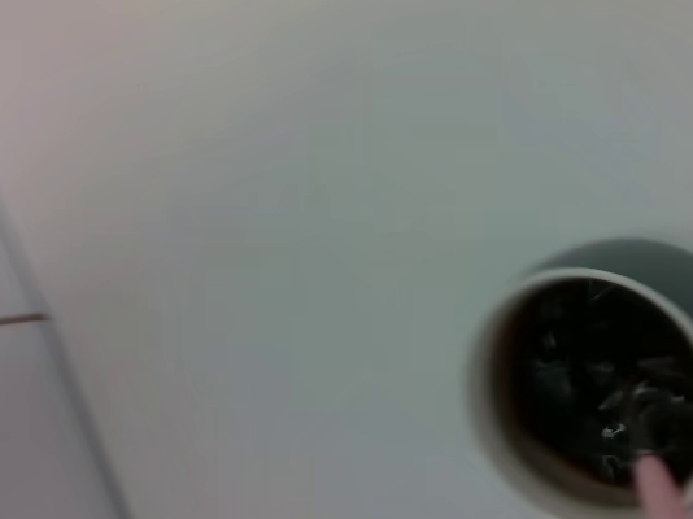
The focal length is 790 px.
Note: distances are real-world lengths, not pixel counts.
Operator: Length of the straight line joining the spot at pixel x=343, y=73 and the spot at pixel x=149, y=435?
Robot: Around 24.2 centimeters.
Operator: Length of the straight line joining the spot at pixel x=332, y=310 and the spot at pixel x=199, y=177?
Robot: Around 11.2 centimeters.
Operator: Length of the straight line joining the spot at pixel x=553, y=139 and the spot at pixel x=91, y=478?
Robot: Around 31.5 centimeters.
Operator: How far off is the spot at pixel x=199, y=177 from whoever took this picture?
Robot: Around 43.8 centimeters.
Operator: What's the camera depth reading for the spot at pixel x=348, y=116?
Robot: Around 38.1 centimeters.
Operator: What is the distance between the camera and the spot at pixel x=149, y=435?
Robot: Around 47.0 centimeters.
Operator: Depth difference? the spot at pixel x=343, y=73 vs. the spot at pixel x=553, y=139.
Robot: Around 5.6 centimeters.
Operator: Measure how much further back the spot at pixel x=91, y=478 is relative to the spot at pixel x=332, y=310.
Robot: Around 6.2 centimeters.
